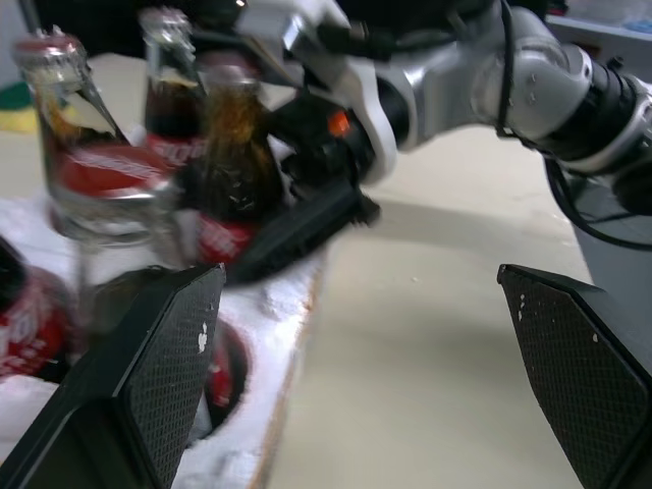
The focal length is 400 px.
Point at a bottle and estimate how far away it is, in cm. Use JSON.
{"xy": [240, 191], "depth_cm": 19.0}
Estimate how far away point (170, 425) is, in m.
0.068
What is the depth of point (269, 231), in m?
0.191
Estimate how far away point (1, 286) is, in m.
0.148
